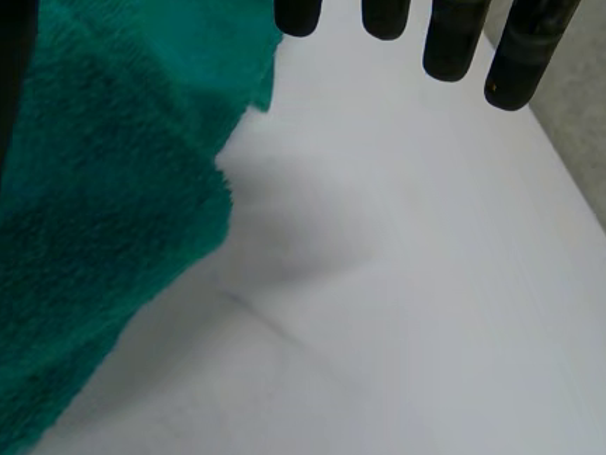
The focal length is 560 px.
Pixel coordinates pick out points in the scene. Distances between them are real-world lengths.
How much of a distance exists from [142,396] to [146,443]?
1.5 cm

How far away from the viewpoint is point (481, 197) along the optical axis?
0.432 m

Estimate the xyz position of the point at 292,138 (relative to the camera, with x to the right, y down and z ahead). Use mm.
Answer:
(-6, -49, 304)

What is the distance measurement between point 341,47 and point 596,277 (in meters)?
0.328

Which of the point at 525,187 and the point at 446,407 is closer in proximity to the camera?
the point at 446,407

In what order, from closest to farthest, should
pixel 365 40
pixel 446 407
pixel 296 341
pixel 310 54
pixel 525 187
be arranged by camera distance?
pixel 296 341, pixel 446 407, pixel 310 54, pixel 365 40, pixel 525 187

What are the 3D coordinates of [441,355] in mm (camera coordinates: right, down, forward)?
(75, 69, 302)

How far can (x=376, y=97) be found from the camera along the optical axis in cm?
39.1

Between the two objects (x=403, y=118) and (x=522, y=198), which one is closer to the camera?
(x=403, y=118)

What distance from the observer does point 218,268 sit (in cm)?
22.8

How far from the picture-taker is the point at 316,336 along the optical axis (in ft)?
0.810

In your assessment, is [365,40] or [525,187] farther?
[525,187]

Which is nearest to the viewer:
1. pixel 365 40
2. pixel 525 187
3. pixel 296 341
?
pixel 296 341

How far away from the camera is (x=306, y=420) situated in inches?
8.72

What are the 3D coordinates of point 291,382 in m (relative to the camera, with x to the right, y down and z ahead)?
(-0.005, 0.063, 0.225)

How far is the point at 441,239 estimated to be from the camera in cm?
36.1

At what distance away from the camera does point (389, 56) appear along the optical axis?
1.436 feet

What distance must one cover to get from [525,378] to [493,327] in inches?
1.45

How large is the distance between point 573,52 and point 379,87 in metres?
0.321

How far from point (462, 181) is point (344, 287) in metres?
0.188

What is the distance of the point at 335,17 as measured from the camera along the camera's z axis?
0.408m

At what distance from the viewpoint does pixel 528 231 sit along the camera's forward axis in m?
0.463

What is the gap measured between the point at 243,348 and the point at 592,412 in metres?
0.295
